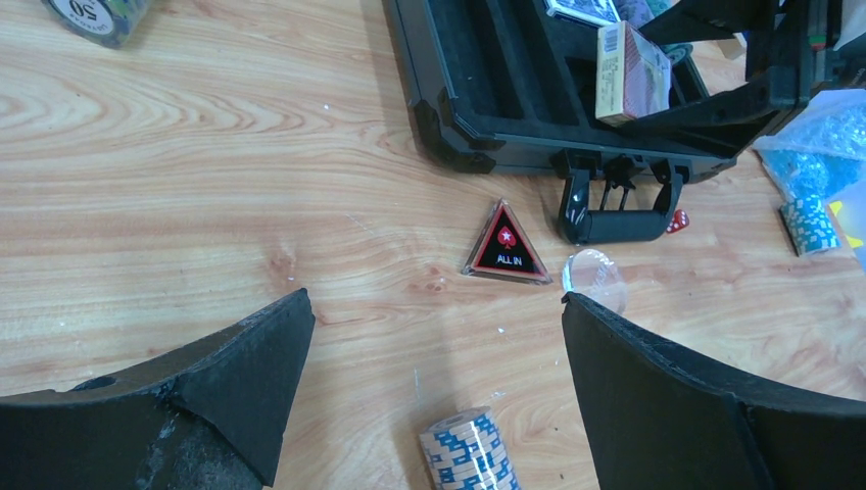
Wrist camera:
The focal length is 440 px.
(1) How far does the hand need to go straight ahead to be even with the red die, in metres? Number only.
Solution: 0.198
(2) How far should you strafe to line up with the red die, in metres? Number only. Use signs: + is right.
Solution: 0.223
